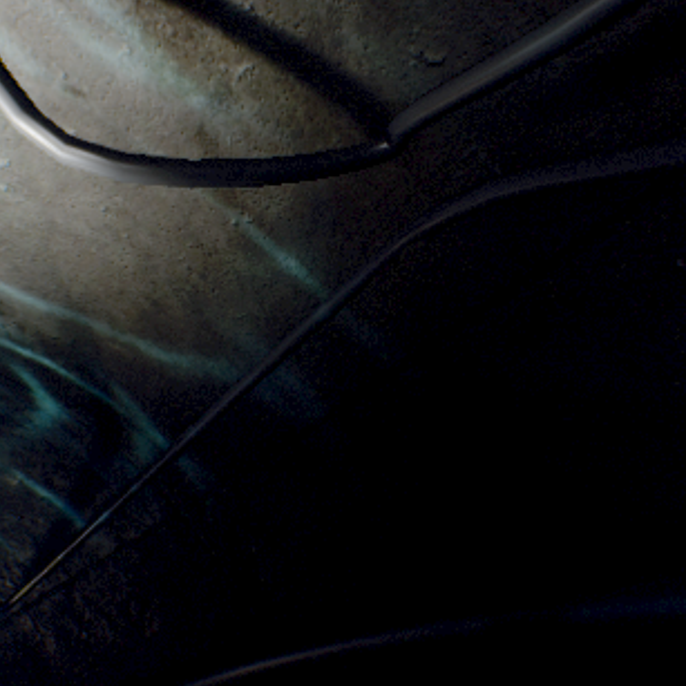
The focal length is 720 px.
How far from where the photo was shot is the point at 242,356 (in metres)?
2.04

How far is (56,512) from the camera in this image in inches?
126

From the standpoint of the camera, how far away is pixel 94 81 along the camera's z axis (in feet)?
4.83

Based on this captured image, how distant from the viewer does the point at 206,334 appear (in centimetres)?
205

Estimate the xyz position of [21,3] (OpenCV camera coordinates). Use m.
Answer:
(-0.61, -0.65, 1.34)

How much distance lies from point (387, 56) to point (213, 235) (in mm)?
769

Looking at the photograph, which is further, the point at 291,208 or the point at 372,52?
the point at 291,208

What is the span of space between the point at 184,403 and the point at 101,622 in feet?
5.20

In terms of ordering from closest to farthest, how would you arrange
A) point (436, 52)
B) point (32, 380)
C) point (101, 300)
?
point (436, 52) < point (101, 300) < point (32, 380)

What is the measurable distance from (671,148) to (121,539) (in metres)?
2.84

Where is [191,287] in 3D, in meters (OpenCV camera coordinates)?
(-0.41, -0.16, 1.93)

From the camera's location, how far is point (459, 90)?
0.97 m

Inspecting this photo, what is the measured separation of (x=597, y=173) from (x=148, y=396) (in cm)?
185

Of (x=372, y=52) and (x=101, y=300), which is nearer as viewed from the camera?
(x=372, y=52)

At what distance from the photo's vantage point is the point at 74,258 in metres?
2.03

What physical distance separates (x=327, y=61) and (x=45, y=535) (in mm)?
2822

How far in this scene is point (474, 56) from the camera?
1031 millimetres

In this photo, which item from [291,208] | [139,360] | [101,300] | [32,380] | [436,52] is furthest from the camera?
[32,380]

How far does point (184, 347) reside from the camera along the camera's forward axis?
2.15 m

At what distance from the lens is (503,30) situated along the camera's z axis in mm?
975

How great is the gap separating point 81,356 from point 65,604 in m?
1.61

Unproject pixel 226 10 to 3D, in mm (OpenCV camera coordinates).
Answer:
(-199, -575, 1191)
